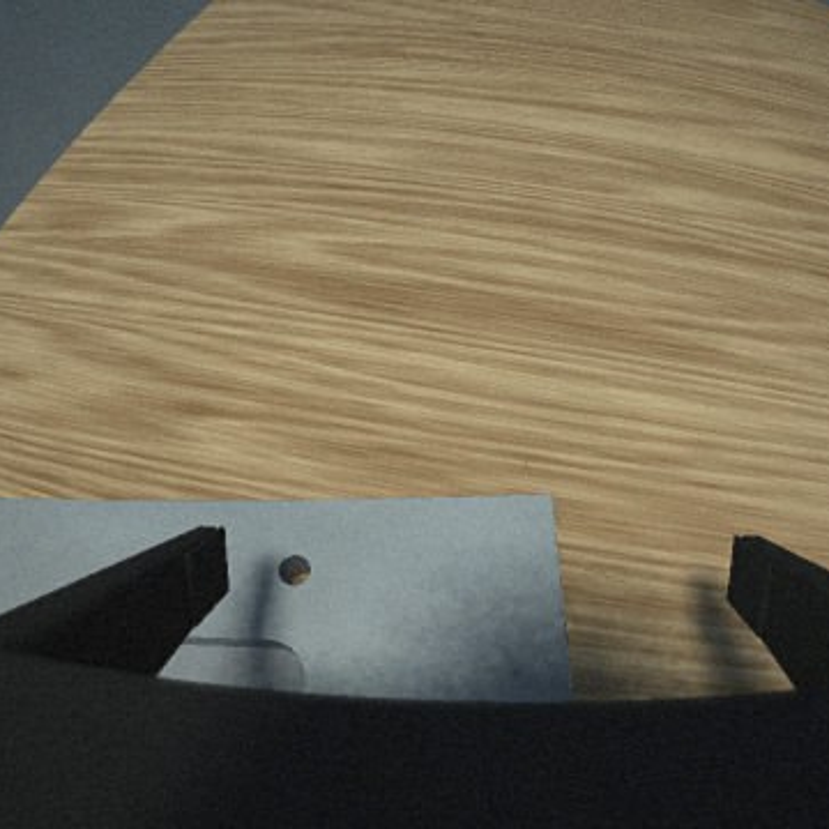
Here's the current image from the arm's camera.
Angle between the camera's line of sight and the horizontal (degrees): 56
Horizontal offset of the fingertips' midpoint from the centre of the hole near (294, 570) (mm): 48
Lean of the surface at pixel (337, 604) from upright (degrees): 90
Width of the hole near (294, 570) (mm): 9
